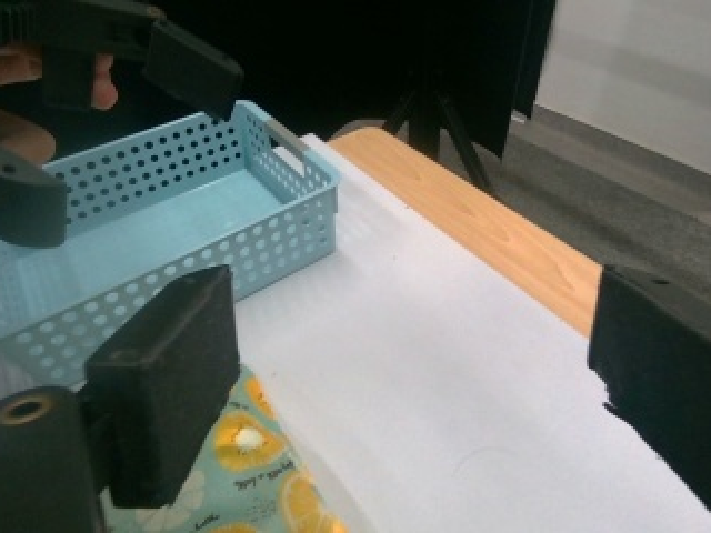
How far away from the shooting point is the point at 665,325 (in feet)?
0.252

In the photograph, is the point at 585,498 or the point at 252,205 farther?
the point at 252,205

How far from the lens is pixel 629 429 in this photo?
12.68 inches

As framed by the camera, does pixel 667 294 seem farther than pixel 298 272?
No

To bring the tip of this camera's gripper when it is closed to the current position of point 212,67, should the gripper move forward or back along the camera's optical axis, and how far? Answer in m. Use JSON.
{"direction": "forward", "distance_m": 0.088}

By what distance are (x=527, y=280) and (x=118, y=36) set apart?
0.374 metres

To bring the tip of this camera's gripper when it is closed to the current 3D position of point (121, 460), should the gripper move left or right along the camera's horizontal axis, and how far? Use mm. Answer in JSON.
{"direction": "left", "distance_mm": 44}

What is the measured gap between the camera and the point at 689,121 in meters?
1.404

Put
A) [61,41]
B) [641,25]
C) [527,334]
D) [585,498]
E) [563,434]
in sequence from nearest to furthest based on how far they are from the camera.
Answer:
[61,41] < [585,498] < [563,434] < [527,334] < [641,25]

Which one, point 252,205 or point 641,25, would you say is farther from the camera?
point 641,25

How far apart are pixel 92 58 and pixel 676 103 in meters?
1.671

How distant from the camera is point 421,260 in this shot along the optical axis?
45.4cm

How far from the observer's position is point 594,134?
1664mm

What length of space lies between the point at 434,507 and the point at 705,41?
1.542 meters

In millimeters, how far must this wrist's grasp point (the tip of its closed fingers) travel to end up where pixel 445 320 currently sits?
297

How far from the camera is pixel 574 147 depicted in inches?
66.87

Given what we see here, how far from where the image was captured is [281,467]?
289mm

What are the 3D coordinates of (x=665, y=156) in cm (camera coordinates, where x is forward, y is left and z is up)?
(150.1, -99.0, 35.2)

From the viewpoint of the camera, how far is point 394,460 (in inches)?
12.70

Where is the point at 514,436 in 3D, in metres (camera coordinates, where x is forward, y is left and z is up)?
(0.327, -0.109, -0.116)

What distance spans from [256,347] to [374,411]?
113 millimetres

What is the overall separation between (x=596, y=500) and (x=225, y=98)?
0.311 meters

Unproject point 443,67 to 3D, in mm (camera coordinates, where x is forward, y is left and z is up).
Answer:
(1522, -280, 633)

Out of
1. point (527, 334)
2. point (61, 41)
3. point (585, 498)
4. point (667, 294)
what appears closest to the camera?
point (667, 294)

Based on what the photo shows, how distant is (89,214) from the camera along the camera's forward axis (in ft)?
1.672

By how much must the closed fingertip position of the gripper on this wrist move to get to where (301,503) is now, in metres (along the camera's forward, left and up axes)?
(0.160, 0.043, -0.127)

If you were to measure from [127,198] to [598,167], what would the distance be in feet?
5.058
